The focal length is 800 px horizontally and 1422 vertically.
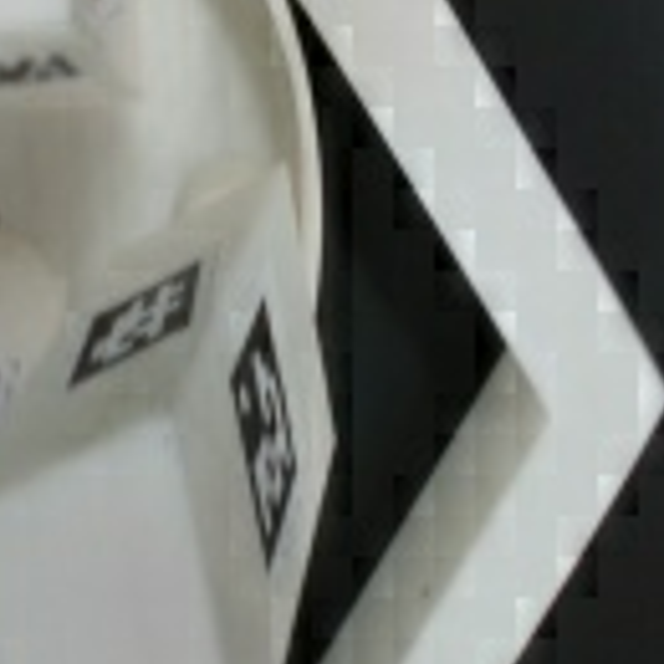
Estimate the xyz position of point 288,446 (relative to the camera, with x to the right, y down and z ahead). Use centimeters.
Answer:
(-0.8, 1.1, 14.1)

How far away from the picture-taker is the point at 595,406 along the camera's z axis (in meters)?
0.190

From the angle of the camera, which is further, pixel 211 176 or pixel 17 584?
pixel 211 176

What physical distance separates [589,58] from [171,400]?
0.464ft

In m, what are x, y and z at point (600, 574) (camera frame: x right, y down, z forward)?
(0.075, 0.038, 0.234)

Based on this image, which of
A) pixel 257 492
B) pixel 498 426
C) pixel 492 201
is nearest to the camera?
pixel 257 492

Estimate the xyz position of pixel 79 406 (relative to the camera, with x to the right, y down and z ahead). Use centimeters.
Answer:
(-3.6, 0.6, 11.2)

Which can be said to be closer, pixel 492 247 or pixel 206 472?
pixel 206 472

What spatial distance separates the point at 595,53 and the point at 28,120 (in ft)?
0.454

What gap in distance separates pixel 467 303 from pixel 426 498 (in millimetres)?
31

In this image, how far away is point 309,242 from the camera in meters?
0.176

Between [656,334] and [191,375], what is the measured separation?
0.156 metres

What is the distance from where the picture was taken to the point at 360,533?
0.222 metres

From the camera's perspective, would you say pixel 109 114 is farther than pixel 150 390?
Yes

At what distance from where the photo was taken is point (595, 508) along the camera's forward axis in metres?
0.194

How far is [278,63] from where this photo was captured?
180 millimetres

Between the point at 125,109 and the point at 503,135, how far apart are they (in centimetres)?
8.5

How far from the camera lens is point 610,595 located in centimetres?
23.5

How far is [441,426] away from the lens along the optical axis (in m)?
0.219

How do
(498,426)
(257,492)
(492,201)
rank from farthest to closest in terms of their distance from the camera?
(498,426) → (492,201) → (257,492)

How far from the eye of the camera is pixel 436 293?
0.212 meters

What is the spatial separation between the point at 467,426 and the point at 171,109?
0.298 feet

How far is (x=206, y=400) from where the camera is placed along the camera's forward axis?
0.111 metres
